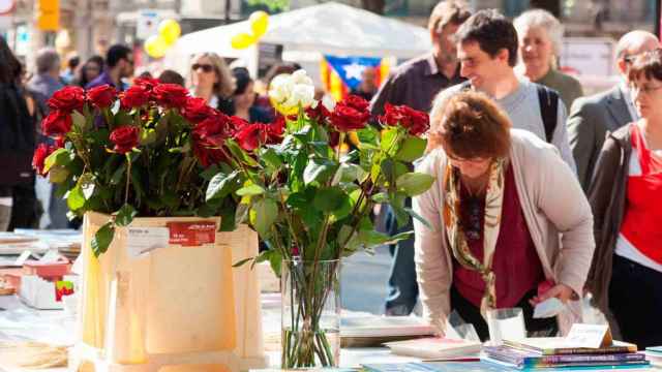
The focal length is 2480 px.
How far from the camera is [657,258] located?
873cm

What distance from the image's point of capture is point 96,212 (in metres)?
5.13

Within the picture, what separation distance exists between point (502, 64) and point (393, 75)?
8.38 feet

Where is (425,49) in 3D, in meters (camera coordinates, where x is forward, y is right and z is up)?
(31.74, 1.21, 1.76)

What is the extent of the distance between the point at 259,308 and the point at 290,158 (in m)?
0.47

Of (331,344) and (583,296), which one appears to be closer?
(331,344)

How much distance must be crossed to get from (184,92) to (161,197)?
221mm

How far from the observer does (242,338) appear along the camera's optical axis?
515 cm

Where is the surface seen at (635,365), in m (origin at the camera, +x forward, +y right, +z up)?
(5.07, 0.62, -0.37)

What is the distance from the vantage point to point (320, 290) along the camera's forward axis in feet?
16.2

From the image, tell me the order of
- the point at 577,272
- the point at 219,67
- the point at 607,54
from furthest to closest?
the point at 607,54 → the point at 219,67 → the point at 577,272

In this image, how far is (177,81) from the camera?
13.3 m

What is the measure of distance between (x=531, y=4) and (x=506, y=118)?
28.4 metres

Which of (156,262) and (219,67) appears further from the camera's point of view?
(219,67)

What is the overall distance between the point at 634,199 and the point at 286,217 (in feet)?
13.4

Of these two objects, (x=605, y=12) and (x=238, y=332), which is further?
(x=605, y=12)

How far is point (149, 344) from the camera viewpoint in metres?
5.03

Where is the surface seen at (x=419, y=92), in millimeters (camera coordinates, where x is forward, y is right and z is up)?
(11693, 417, 442)

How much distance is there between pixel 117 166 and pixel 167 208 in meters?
0.13

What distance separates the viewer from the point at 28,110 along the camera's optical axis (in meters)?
14.1

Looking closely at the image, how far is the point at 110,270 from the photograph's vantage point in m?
4.99

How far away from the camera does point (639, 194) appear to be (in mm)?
8798

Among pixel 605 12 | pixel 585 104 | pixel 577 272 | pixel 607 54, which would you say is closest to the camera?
pixel 577 272
